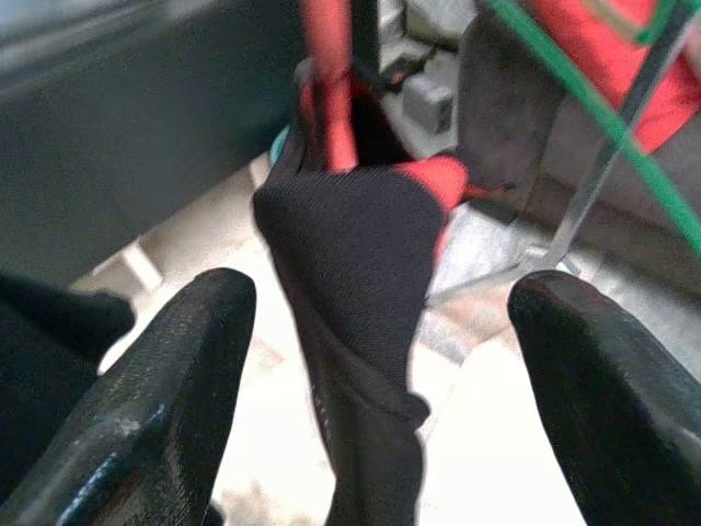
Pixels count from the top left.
Query: camera to pixel (x=282, y=217) distance pls
Result: About 10.2 cm from the camera.
Query: which is deeper pixel (x=506, y=244) or pixel (x=337, y=215)
Result: My answer is pixel (x=506, y=244).
Query: Give me the direct distance from pixel (x=282, y=217) to pixel (x=506, y=244).
Result: About 99.0 cm, straight-line.
